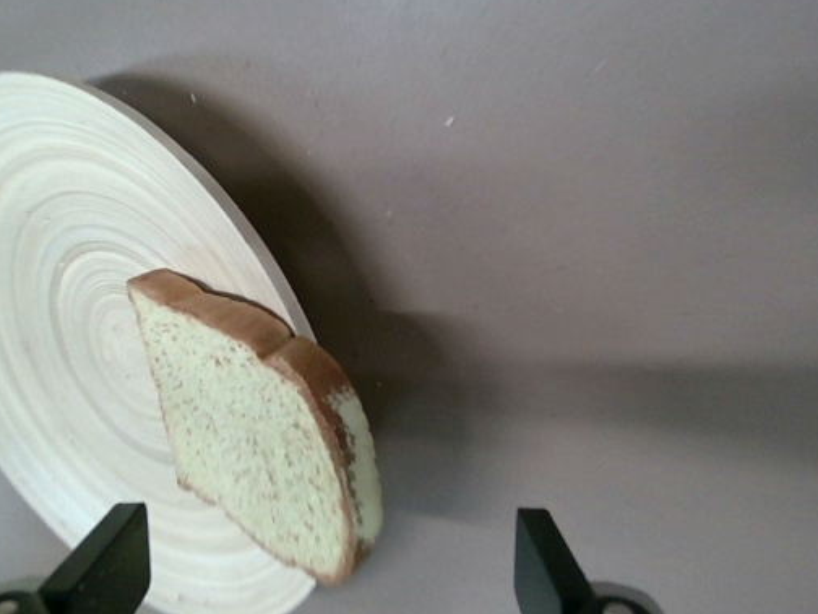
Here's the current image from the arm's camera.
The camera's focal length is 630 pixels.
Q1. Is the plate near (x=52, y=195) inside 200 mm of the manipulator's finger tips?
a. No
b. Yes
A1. a

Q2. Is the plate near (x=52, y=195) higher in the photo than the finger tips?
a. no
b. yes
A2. b

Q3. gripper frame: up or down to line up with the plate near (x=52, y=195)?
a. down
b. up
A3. b

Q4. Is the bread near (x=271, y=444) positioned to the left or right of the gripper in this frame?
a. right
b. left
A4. b

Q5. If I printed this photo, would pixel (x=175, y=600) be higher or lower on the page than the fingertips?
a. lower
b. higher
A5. a

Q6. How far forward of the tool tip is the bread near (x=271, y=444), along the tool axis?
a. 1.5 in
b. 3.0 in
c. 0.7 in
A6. b

